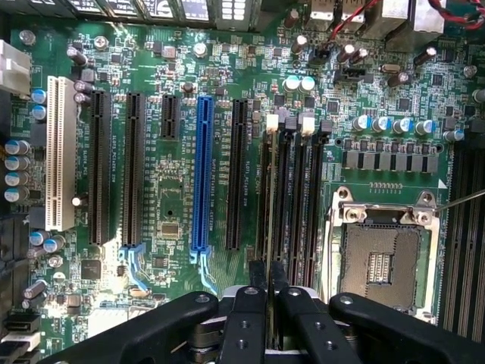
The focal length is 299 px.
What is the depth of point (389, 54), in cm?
18.5
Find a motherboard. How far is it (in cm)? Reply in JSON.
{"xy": [175, 196], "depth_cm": 18.3}
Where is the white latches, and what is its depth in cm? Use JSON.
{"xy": [273, 121], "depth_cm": 16.7}
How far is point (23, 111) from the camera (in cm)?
17.3
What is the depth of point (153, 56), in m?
0.177
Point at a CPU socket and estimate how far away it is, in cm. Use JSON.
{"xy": [379, 262], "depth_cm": 19.2}
